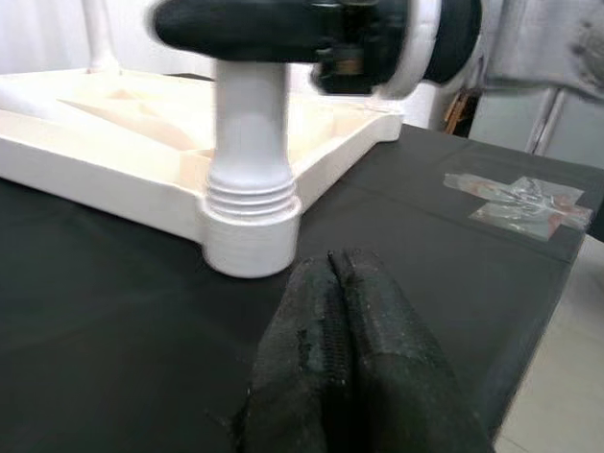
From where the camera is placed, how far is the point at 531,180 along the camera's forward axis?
0.457 metres

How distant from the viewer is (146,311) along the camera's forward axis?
225 millimetres

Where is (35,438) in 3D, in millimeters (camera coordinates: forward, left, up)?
(158, 108, -86)

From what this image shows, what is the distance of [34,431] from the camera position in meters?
0.161

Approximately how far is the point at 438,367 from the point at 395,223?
29.2cm

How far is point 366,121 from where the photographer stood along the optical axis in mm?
496

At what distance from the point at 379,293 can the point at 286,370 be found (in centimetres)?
2.3

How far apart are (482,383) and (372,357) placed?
0.558 feet

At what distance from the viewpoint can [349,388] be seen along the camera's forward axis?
6.0 cm

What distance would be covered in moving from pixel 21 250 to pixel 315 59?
0.242m

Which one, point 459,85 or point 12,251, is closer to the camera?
point 459,85

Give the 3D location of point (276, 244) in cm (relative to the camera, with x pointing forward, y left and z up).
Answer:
(24.8, 1.6, -1.1)

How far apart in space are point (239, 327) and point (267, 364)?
16.0 cm

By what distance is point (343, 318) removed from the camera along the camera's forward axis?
0.227 feet

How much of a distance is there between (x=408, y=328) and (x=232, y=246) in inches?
7.36

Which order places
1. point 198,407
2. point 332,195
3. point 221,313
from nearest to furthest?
point 198,407
point 221,313
point 332,195

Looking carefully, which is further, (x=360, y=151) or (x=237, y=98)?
(x=360, y=151)

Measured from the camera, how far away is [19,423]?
0.536ft

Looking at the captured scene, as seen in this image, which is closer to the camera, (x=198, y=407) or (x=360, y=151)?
(x=198, y=407)

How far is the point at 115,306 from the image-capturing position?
0.745 feet

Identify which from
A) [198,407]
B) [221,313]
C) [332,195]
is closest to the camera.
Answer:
[198,407]

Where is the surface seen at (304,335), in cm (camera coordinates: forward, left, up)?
(6.4, 0.0, -1.8)

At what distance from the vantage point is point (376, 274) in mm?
79
